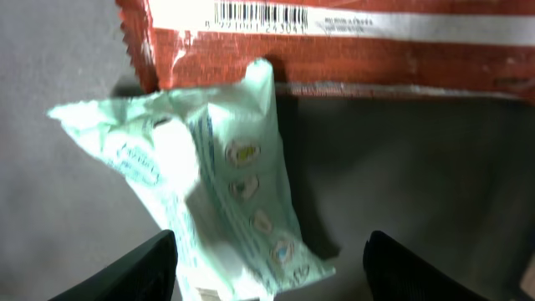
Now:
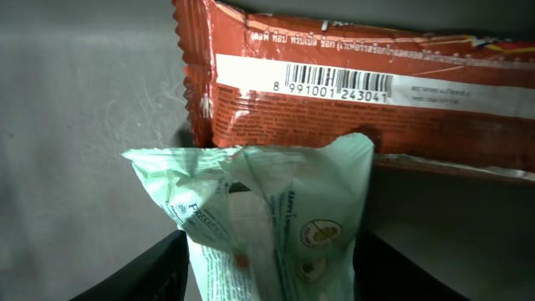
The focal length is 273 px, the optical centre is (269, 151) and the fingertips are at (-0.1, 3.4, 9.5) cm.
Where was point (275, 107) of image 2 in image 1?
[209, 45]
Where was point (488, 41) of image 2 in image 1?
out of view
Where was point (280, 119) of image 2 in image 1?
[215, 57]
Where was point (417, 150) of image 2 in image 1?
[336, 76]
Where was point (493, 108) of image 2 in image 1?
[391, 33]
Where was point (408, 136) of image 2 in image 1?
[326, 64]
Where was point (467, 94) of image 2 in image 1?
[370, 21]
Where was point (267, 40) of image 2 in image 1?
out of view
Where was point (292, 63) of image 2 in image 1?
[218, 1]
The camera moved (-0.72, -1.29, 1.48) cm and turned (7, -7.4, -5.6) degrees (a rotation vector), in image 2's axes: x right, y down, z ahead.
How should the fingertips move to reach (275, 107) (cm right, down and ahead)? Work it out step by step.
Same point in image 1: (209, 45)
Lens distortion: small
Corrected for the turn = (209, 45) rotated by (-7, 7.4, 5.6) degrees = (255, 80)
Shift in y = 80 - 107 = -27 px
Pixels from centre = 80 - 151 = -71 px
Depth = (focal length · move down - pixels from centre · move ahead) / shift = (273 · (-1.29) - (-71) · 1.48) / (-27) = (-352.17 - (-105.08)) / (-27) = -247.09 / (-27) = 9.2 cm
Right of the camera = (x - centre x) · depth / focal length = (275 - 269) · 9.2 / 273 = 0.2 cm
Down from the camera = (y - centre y) · depth / focal length = (107 - 151) · 9.2 / 273 = -1.5 cm
From the fingertips = (right, down, depth) - fingertips = (0.2, -1.5, 9.2) - (-0.1, 3.4, 9.5) = (0.3, -4.9, -0.3) cm
Would the fingertips close on that exact spot? no
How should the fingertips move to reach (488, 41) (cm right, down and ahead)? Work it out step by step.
Same point in image 1: out of view, so can't triangulate
Estimated depth ≈ 8.0 cm
Right of the camera = (x - centre x) · depth / focal length = (488 - 269) · 8.0 / 273 = 6.4 cm
Down from the camera = (y - centre y) · depth / focal length = (41 - 151) · 8.0 / 273 = -3.2 cm
From the fingertips = (right, down, depth) - fingertips = (6.4, -3.2, 8.0) - (-0.1, 3.4, 9.5) = (6.5, -6.6, -1.5) cm
Would the fingertips close on that exact spot? no
